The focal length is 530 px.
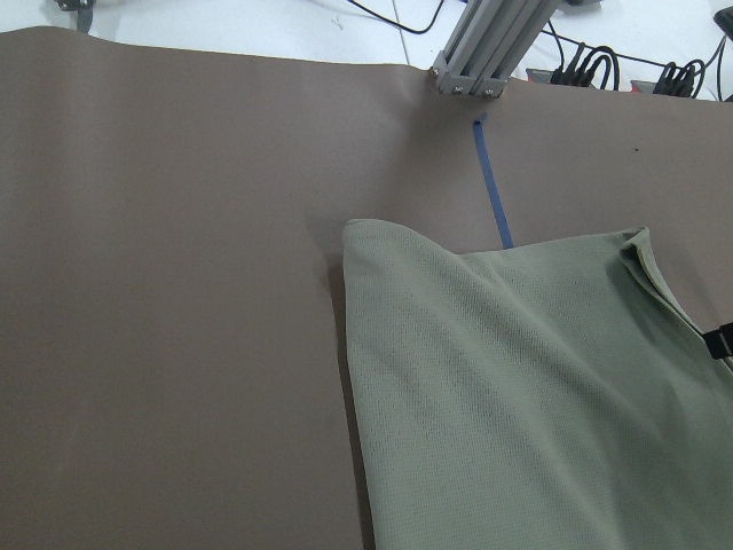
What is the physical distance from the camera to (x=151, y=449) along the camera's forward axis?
0.324 metres

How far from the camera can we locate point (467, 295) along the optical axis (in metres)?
0.432

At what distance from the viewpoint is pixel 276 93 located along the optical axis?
0.466 meters

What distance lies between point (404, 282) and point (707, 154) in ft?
1.405

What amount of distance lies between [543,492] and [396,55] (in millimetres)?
538

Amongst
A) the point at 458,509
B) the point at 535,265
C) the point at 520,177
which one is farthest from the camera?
the point at 520,177

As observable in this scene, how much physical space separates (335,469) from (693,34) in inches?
43.50

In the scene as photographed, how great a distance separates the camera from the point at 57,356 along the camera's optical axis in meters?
0.331

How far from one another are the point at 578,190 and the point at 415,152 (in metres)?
0.171

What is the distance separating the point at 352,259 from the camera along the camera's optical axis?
1.371ft

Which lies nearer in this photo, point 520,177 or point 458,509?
point 458,509

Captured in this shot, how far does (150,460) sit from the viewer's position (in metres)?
0.322

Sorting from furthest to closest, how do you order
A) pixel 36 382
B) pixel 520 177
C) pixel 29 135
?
pixel 520 177 > pixel 29 135 > pixel 36 382

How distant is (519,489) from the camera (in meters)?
0.373

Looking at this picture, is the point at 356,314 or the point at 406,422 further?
the point at 356,314

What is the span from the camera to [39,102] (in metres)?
0.399

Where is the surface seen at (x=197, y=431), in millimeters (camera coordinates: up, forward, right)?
(-96, 336, -107)

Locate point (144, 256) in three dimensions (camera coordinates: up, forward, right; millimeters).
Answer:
(15, 373, -156)

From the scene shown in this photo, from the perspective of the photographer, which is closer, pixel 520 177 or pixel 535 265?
pixel 535 265

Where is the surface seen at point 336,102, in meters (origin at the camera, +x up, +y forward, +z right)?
(0.158, 0.481, -0.028)

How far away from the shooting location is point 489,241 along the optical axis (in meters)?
0.464

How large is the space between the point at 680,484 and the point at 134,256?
0.444 meters

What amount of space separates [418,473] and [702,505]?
234 millimetres
